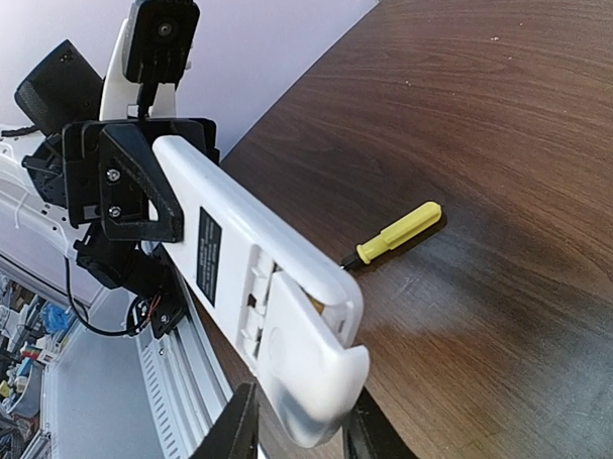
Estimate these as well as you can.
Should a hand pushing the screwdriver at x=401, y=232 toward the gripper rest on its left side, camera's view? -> no
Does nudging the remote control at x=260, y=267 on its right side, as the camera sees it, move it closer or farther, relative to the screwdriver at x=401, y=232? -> farther
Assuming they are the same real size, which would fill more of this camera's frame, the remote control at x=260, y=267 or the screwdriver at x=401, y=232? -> the remote control
